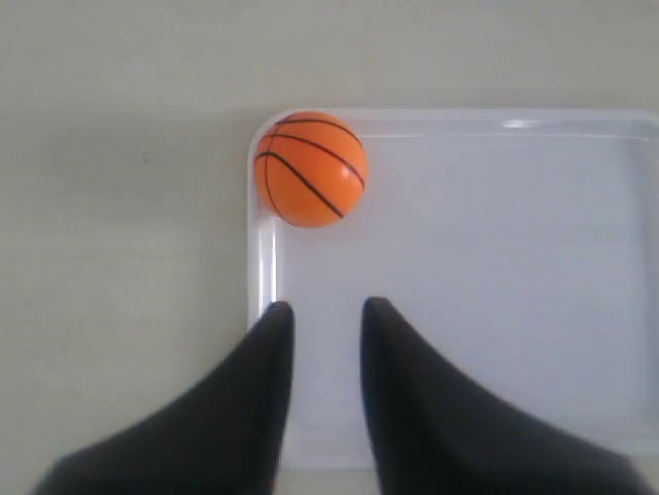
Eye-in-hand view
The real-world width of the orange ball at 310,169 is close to 5.8 cm.
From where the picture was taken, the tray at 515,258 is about 30.2 cm away.
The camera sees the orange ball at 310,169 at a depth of 24.0 cm.
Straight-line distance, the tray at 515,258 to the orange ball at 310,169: 14.2 cm.
